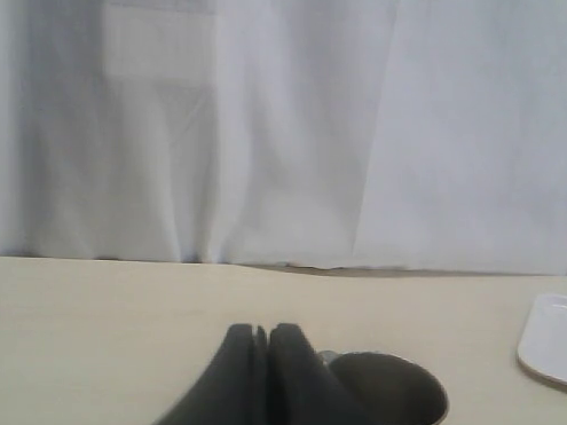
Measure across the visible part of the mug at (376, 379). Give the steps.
Physical size ≈ 8.0 cm
Endpoints: (341, 354), (438, 423)
Apparent size = sqrt((438 - 341)^2 + (423 - 354)^2) = 119 px
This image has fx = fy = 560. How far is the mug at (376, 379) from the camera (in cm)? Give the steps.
Distance = focal length * physical size / apparent size = 560 * 8.0 / 119 = 37.6 cm
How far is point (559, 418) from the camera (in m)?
0.486
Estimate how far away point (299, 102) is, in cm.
64.8
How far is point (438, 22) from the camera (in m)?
0.632
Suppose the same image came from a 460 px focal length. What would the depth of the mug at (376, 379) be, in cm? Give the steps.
Distance = focal length * physical size / apparent size = 460 * 8.0 / 119 = 30.9 cm
